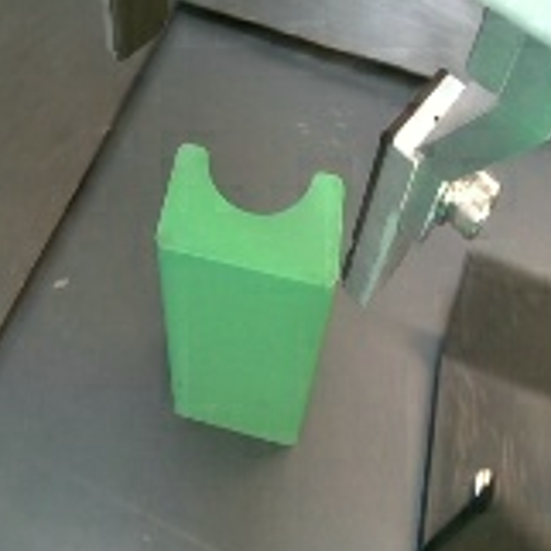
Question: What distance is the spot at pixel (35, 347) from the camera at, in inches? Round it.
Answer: Approx. 10 in.

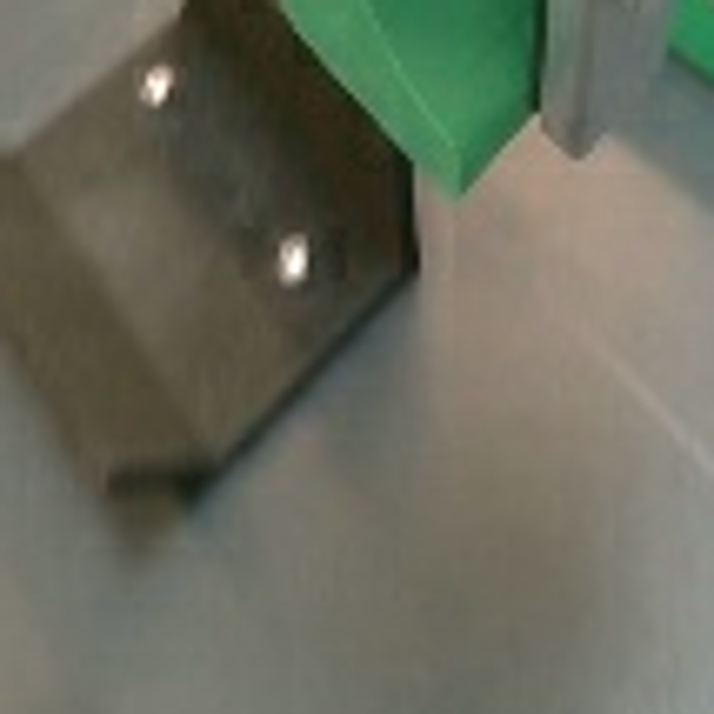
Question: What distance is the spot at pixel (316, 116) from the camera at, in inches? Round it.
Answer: Approx. 12 in.

